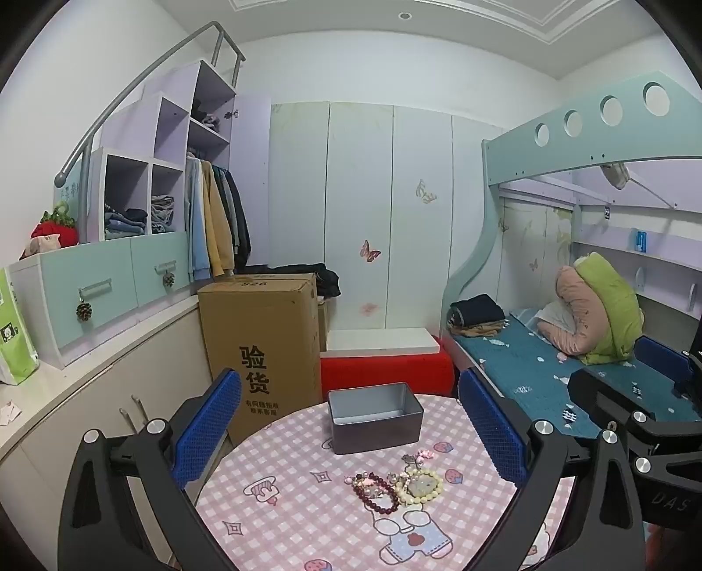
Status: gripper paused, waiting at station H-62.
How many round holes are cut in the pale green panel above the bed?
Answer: Four round holes
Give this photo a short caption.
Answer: Bracelets and a metal tin on a table in a child's bedroom
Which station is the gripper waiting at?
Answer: The gripper is waiting at station H-62.
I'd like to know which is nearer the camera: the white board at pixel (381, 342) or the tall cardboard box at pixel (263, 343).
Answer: the tall cardboard box
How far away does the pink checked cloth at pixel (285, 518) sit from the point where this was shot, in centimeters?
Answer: ~25.4 centimetres
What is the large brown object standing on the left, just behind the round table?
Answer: It is a tall cardboard box with Chinese writing on it.
